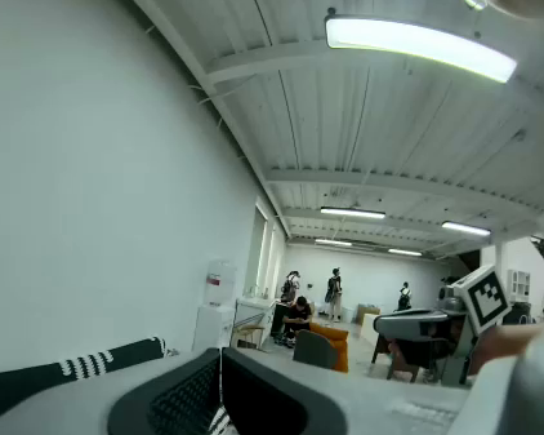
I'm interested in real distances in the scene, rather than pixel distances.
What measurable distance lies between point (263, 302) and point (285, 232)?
2.512 metres

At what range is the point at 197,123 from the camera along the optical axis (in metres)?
1.647

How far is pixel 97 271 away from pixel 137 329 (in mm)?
527

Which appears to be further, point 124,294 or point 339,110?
point 339,110

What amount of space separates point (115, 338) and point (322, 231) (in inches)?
192.13

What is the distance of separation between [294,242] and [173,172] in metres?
4.448

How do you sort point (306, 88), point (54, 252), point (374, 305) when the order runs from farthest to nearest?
point (374, 305) → point (306, 88) → point (54, 252)

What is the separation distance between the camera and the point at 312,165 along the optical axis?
3.094 m

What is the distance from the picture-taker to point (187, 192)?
1535mm

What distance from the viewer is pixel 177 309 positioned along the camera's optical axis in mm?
1373

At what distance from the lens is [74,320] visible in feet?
1.798

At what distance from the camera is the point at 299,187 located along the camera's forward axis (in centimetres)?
393.2

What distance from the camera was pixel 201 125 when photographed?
1.708m

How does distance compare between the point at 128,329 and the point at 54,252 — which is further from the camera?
the point at 128,329

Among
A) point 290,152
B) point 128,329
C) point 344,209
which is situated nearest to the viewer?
point 128,329

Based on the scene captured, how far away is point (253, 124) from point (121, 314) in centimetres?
236.0

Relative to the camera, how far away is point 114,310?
79.2 cm

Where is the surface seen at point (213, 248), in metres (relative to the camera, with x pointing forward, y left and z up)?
(1.990, 0.621, -0.325)

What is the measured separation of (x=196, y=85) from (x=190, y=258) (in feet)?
5.189

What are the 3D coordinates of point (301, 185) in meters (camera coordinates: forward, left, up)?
(3.811, -0.554, 0.614)

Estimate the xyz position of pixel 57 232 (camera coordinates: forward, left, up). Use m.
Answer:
(0.534, 0.925, -0.026)

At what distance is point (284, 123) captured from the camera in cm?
228.4

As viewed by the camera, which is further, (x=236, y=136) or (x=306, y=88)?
(x=236, y=136)
